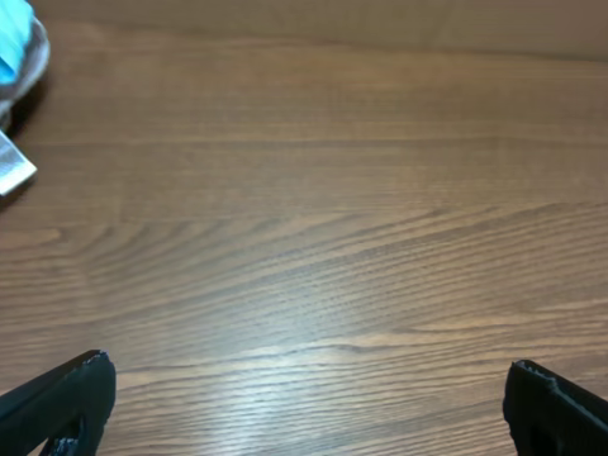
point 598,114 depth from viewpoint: 23.4 in
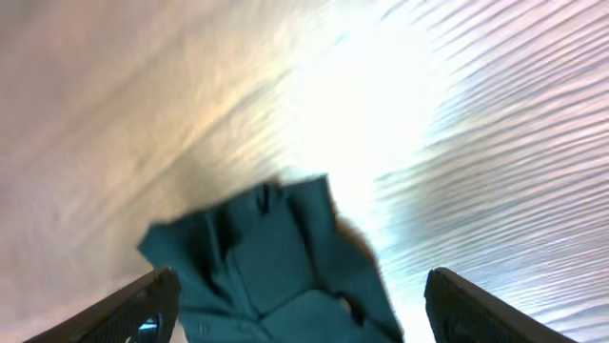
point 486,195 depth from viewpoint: 10.0 in
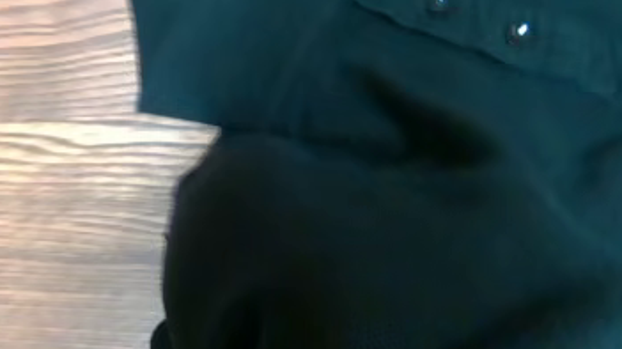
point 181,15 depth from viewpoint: 10.9 in
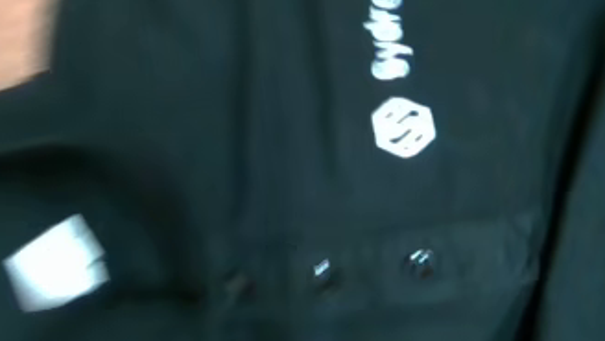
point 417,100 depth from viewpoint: 10.1 in
